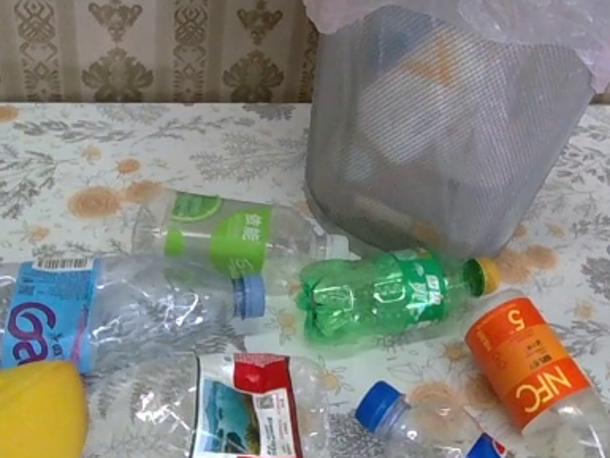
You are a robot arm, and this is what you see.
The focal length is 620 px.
Question: To guide a person at the camera from the blue label at (54,289) to the green bottle at (390,293), do I say go left or right?
Answer: right

Question: Suppose the frame gets spun around a half turn. Would the green bottle at (390,293) then be to the right or left of the blue label at (54,289)?
Answer: left

